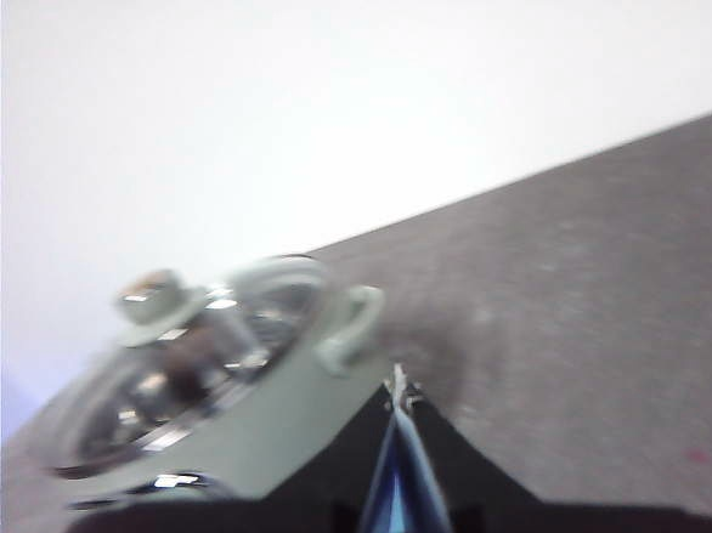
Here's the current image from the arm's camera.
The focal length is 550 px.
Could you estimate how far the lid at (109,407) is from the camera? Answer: The camera's distance to the lid at (109,407) comes out to 42.9 centimeters.
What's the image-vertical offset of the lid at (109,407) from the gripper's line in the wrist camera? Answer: Aligning the fingers with the lid at (109,407), as seen in the wrist camera, takes a vertical move of 16.8 centimeters down.
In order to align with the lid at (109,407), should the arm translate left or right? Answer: In this image, the lid at (109,407) sits on the gripper's left.
